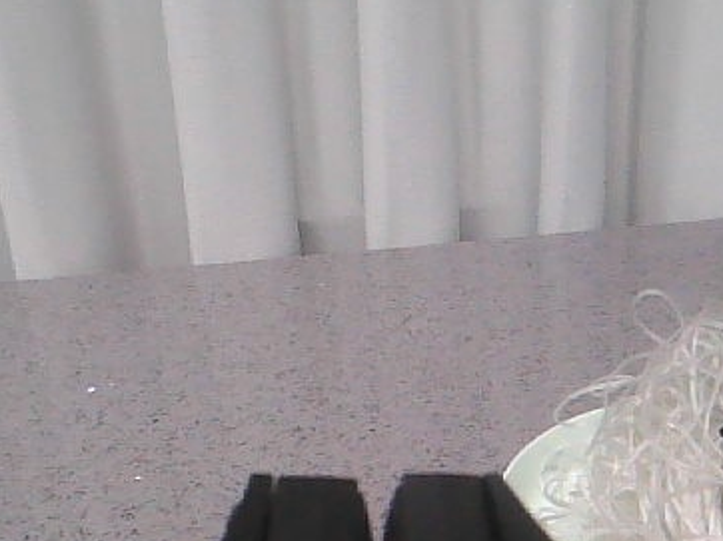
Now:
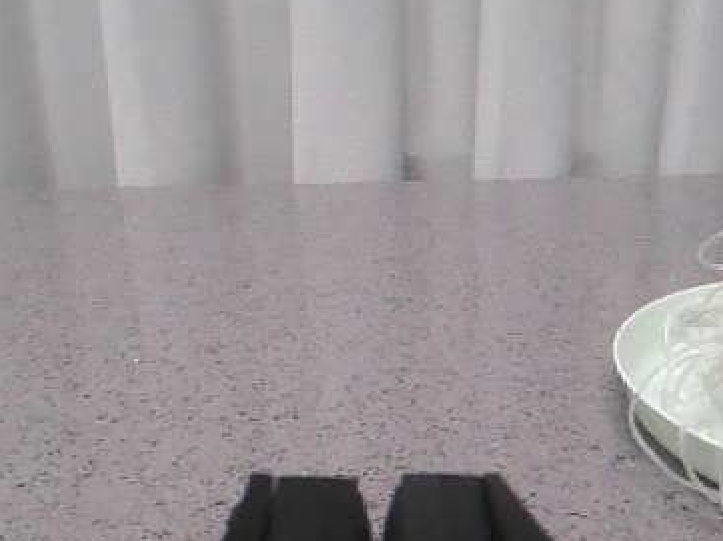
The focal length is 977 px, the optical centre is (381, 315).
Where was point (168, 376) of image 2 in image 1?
out of view
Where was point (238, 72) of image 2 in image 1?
[128, 158]
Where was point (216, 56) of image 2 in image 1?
[104, 145]
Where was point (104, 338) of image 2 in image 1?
[20, 504]
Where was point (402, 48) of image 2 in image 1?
[287, 128]
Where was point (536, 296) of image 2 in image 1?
[424, 414]
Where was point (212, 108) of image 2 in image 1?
[105, 195]
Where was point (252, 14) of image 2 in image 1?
[136, 104]
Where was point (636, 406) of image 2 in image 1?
out of view
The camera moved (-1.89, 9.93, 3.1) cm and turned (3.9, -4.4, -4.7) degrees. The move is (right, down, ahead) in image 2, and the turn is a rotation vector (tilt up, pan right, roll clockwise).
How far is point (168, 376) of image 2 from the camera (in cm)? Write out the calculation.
Match in image 1: out of view, so can't triangulate
Estimated depth: about 40.2 cm
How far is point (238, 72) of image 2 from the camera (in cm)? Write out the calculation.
Match in image 1: (128, 158)
Lens distortion: small
Without the rotation = (128, 158) rotated by (-3.9, 4.4, 4.7) degrees = (219, 211)
Shift in y = 211 - 72 = 139 px
Pixels from centre = 211 - 315 = -104 px
Depth = (focal length * move down - pixels from centre * move ahead) / shift = (977 * 9.93 - (-104) * 3.1) / 139 = (9701.61 - (-322.4)) / 139 = 10024.01 / 139 = 72.1 cm
